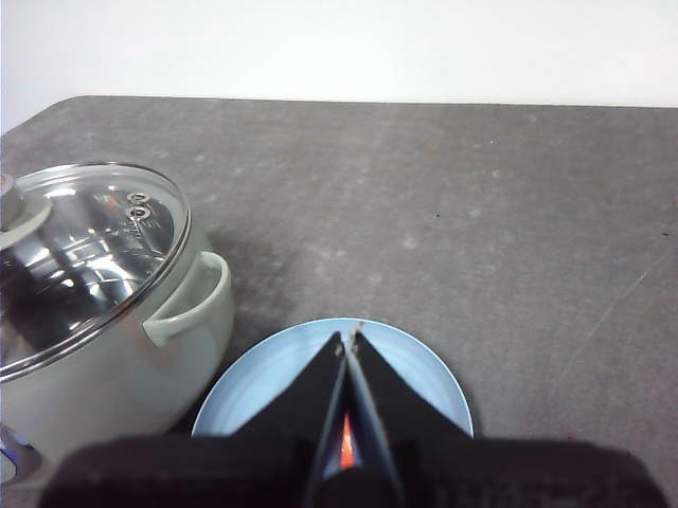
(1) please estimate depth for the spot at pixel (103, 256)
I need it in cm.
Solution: 44.7 centimeters
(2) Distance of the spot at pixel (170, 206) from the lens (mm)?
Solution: 391 millimeters
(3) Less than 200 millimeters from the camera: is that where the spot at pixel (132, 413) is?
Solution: No
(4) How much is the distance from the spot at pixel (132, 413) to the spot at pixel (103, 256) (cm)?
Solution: 18.4 centimeters
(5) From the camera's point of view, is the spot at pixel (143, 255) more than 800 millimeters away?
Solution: No
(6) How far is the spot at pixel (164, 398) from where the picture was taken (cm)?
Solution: 33.5 centimeters
